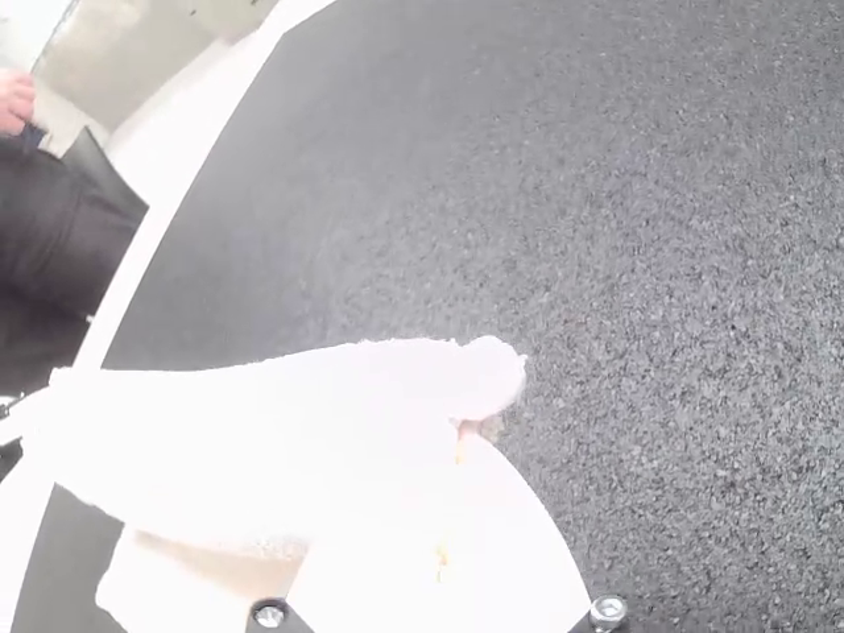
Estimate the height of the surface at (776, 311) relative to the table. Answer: 0 cm
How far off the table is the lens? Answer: 20 cm
